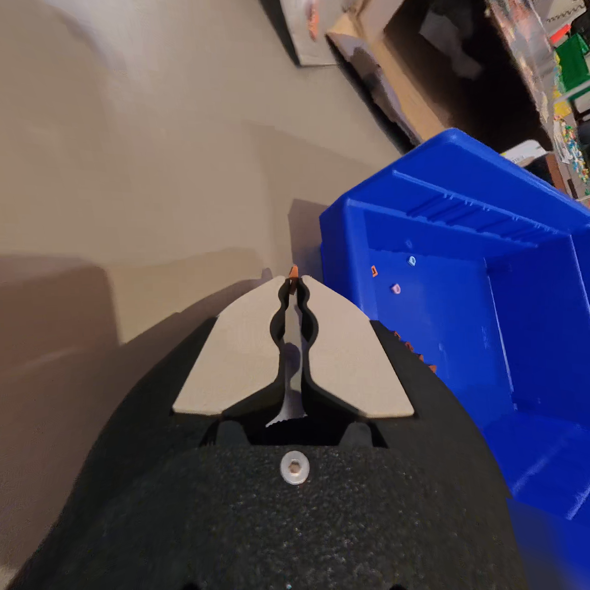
far object the surface at (186, 343) vs the surface at (66, 452) ... the surface at (66, 452)
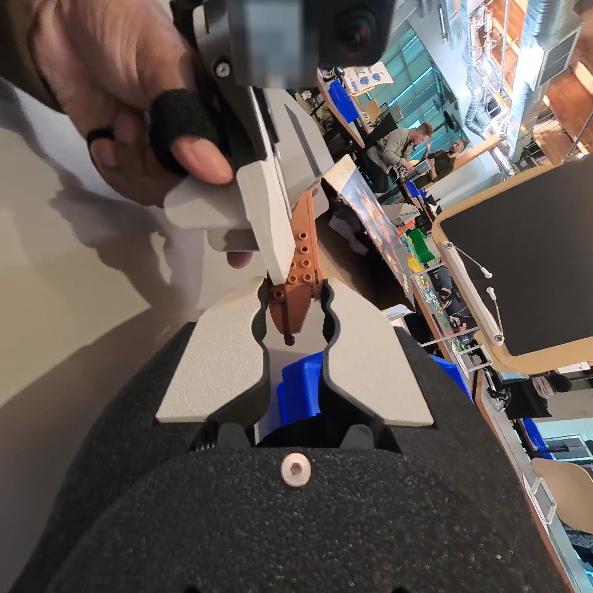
far object the surface at (55, 186) vs the surface at (552, 121) ... the surface at (552, 121)
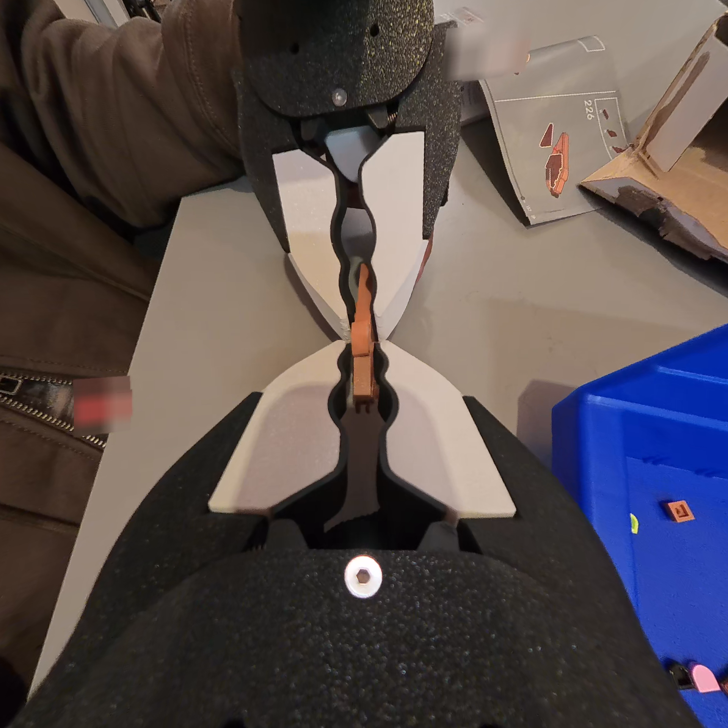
far object the surface at (282, 27) vs the surface at (212, 717) ... the surface at (282, 27)
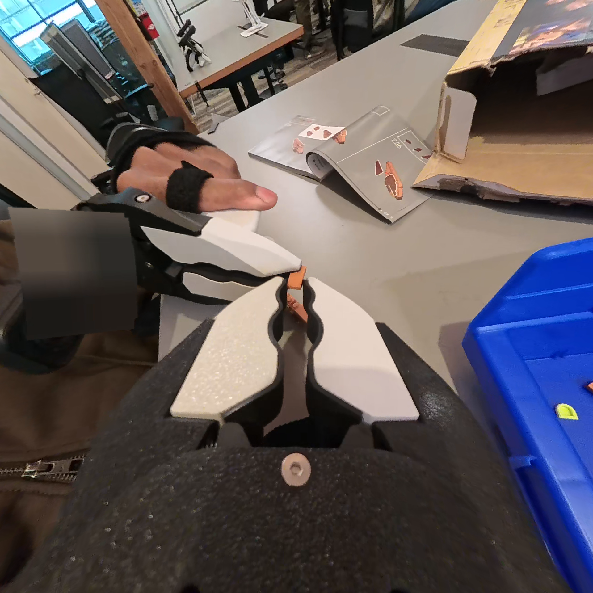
far object the surface at (525, 39) vs the surface at (504, 304) ... the surface at (525, 39)
